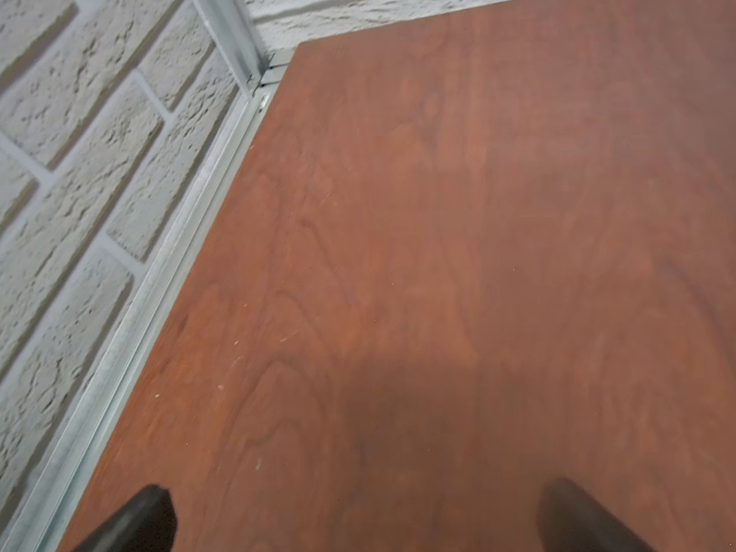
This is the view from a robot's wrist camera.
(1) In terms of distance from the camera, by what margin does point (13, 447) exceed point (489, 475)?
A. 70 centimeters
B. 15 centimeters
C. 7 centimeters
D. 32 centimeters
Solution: C
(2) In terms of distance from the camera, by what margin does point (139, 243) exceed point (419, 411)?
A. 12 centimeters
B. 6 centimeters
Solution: A
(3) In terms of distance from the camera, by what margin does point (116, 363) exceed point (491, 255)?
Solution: 5 centimeters
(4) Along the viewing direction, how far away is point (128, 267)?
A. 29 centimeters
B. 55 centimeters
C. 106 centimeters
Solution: A
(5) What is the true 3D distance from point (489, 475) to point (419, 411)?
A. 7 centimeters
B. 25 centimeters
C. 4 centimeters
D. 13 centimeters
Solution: C
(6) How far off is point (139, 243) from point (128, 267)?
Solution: 2 centimeters
